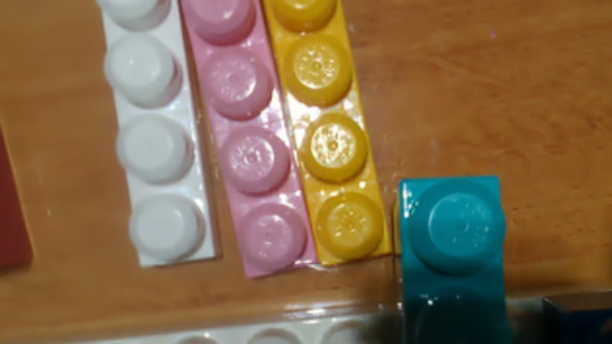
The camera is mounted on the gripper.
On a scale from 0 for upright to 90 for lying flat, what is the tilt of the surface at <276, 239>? 89°.
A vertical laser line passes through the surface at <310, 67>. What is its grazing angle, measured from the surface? 84°.
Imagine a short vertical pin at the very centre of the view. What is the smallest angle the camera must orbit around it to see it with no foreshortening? 86°.
